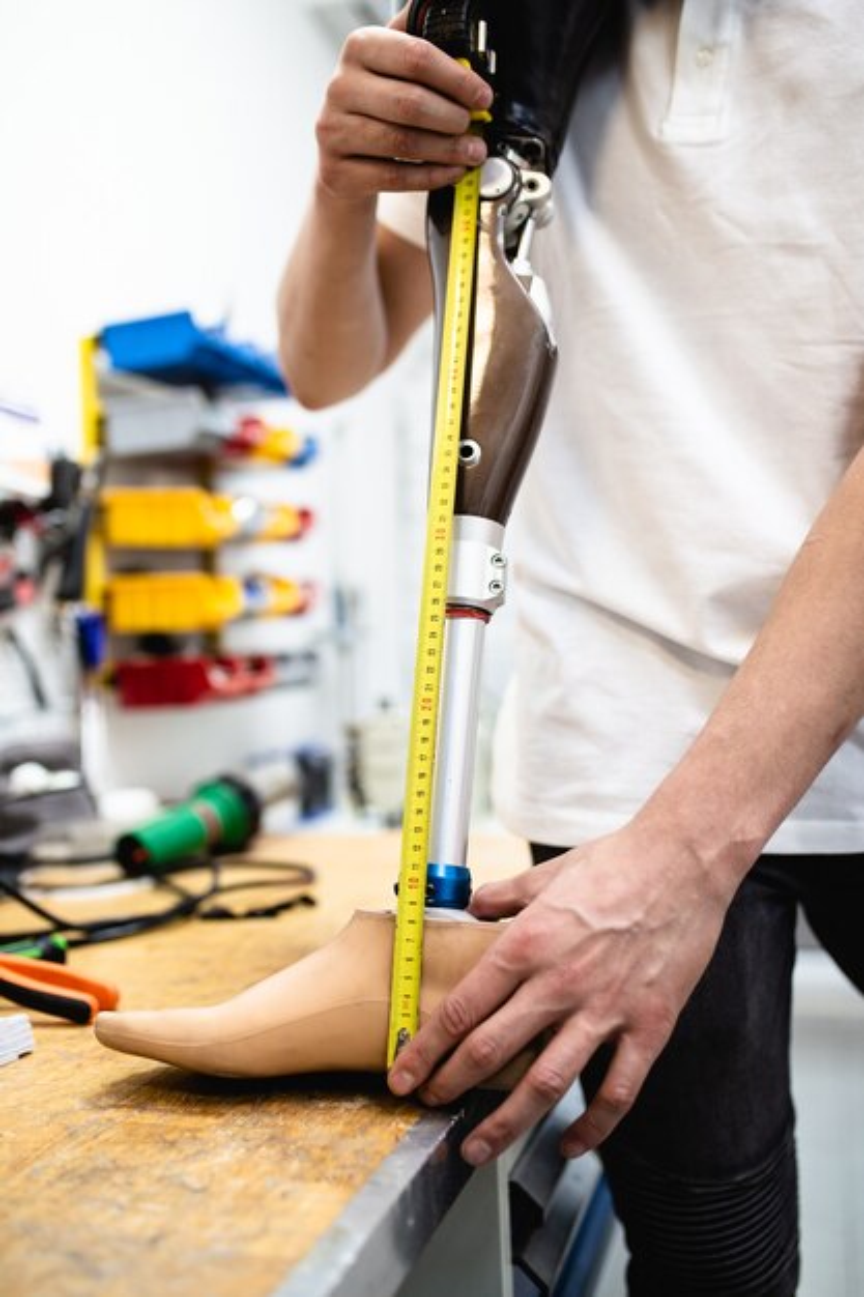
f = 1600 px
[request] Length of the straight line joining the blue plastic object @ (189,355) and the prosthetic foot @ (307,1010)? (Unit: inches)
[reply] 53.1 in
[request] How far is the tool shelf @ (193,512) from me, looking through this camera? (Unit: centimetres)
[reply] 222.1 cm
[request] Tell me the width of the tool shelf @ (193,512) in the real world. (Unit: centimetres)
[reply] 30.4 cm
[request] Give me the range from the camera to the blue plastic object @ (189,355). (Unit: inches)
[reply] 83.9 in
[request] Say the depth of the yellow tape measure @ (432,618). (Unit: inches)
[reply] 39.1 in
